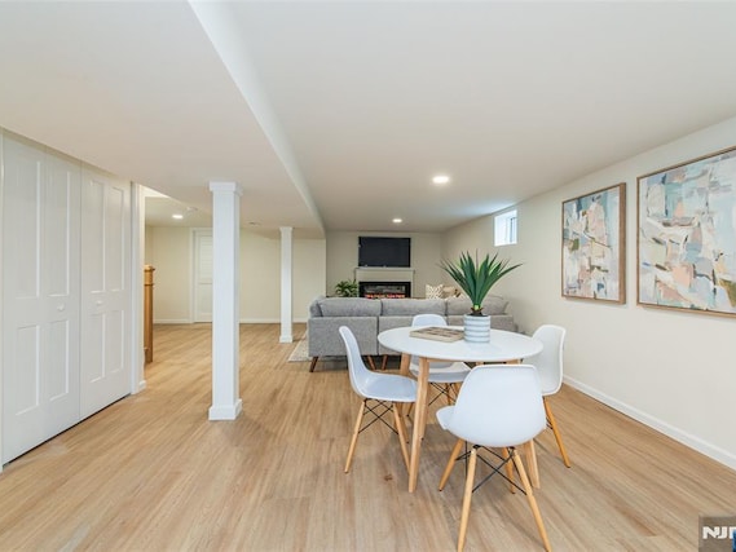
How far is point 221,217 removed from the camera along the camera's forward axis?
2879 mm

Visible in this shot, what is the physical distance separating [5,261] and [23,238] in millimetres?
197

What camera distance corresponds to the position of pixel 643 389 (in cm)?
277

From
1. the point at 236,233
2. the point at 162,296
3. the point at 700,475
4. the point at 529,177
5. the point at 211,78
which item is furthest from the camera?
the point at 162,296

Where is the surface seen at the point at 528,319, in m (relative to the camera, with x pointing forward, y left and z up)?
(4.45, -2.05, -0.56)

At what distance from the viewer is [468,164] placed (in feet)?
10.3

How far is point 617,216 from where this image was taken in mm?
3004

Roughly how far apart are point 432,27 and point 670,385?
292cm

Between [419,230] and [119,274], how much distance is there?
19.6 feet

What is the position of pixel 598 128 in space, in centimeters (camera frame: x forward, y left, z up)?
(233, -155, 99)

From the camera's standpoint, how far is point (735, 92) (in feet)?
6.18

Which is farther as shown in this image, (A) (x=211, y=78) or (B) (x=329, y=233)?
(B) (x=329, y=233)

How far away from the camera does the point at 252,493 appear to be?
6.12 feet

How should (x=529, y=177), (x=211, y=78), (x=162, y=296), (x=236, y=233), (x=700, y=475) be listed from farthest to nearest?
(x=162, y=296), (x=529, y=177), (x=236, y=233), (x=700, y=475), (x=211, y=78)

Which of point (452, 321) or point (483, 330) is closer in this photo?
point (483, 330)

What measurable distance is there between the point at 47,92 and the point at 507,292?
16.4ft

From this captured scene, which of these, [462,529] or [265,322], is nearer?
[462,529]

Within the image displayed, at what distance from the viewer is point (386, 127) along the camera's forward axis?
232 cm

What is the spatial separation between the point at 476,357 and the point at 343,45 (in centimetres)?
156

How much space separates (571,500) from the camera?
1809 millimetres

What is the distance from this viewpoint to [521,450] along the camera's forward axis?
7.26 ft

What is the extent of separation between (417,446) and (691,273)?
2.21m

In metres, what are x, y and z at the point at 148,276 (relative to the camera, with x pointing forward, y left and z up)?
(4.38, 2.78, 0.00)
